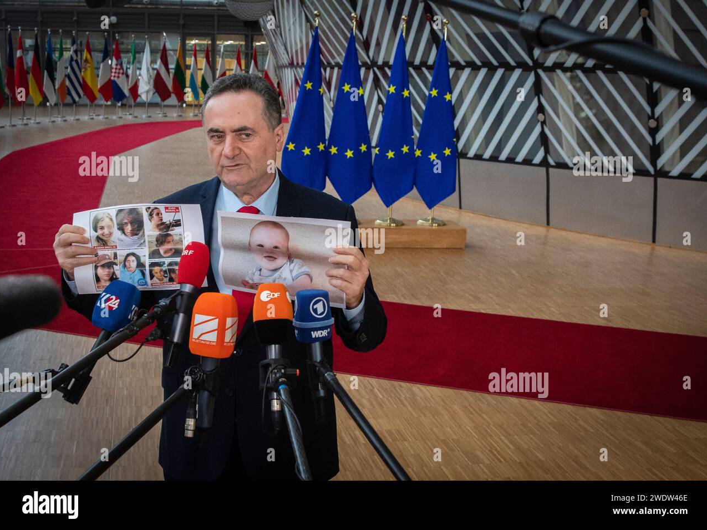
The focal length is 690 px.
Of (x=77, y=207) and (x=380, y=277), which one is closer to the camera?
(x=380, y=277)

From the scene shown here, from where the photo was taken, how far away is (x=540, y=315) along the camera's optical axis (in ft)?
22.3

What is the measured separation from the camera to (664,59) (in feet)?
2.61

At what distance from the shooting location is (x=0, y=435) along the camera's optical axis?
411cm

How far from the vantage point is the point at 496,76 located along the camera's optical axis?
1181 centimetres

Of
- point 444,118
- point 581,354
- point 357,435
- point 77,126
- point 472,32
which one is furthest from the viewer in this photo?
point 77,126

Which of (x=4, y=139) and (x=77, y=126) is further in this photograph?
(x=77, y=126)

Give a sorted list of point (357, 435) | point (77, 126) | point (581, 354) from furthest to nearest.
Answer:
point (77, 126) → point (581, 354) → point (357, 435)

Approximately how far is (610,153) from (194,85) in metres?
24.6

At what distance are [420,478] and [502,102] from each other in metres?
9.25

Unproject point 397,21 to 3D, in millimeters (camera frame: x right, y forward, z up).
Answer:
(851, 13295, 4665)

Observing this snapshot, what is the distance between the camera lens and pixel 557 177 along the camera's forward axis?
11.3m

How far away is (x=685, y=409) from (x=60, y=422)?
13.6ft

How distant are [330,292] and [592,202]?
10010 mm

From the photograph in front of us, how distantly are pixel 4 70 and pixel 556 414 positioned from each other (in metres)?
29.0

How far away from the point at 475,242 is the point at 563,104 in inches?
111

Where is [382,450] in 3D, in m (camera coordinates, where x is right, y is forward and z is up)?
(0.05, 1.12, -0.30)

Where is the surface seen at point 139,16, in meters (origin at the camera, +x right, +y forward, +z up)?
(-10.87, 35.21, 12.60)

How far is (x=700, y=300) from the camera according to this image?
7.58 metres

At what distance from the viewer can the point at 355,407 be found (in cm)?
122

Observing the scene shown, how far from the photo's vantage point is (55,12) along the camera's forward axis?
112ft

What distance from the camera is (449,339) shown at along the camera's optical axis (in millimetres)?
6022
